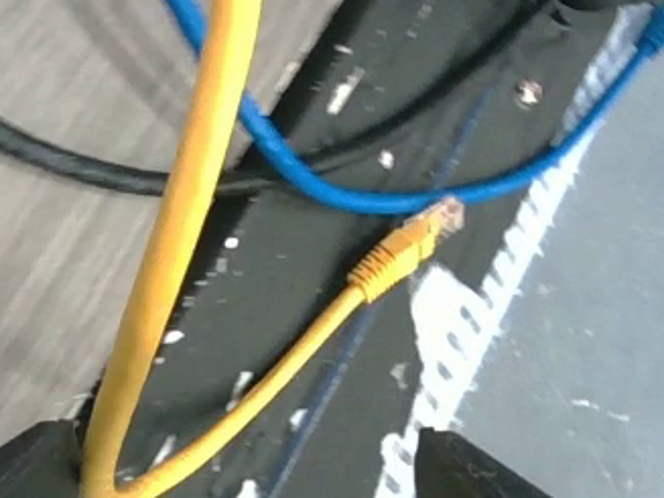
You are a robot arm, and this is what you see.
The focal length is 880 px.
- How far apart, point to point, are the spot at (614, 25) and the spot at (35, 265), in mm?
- 266 millimeters.
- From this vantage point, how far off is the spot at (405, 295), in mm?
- 295 millimeters.
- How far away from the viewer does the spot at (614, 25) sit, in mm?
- 372 millimeters.
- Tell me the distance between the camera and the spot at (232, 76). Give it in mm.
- 118 millimeters.
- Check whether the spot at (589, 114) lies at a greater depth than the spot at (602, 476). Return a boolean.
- False
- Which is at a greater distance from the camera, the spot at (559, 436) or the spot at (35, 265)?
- The spot at (559, 436).
